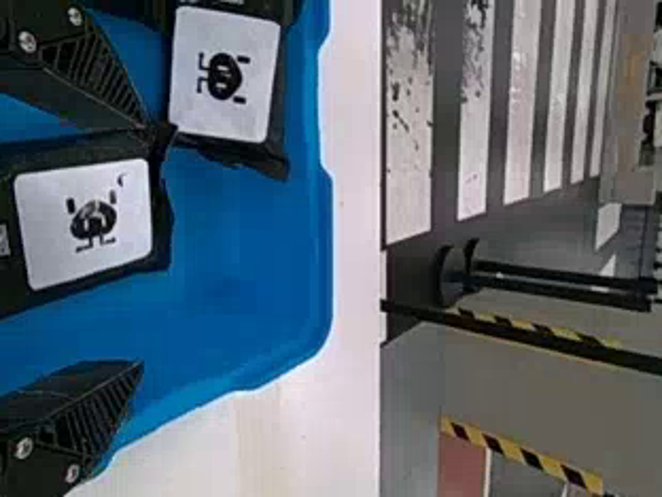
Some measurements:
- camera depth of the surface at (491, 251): 301.8 centimetres
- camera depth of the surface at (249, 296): 32.4 centimetres
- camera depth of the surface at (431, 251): 233.3 centimetres
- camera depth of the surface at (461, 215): 258.1 centimetres
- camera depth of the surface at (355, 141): 43.2 centimetres
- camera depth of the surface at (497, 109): 280.0 centimetres
